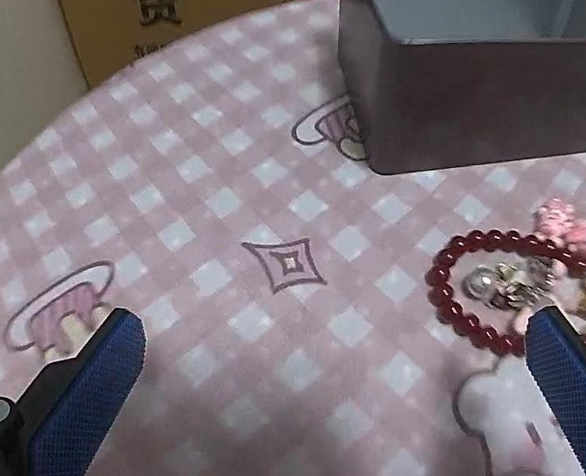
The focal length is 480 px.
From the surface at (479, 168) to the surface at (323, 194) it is 7.2 centimeters.
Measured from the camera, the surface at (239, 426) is 14.8 centimeters away.
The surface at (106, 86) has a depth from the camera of 24.2 centimeters.
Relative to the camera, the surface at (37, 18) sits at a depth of 75.3 centimeters.
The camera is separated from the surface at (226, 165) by 20.8 centimeters.
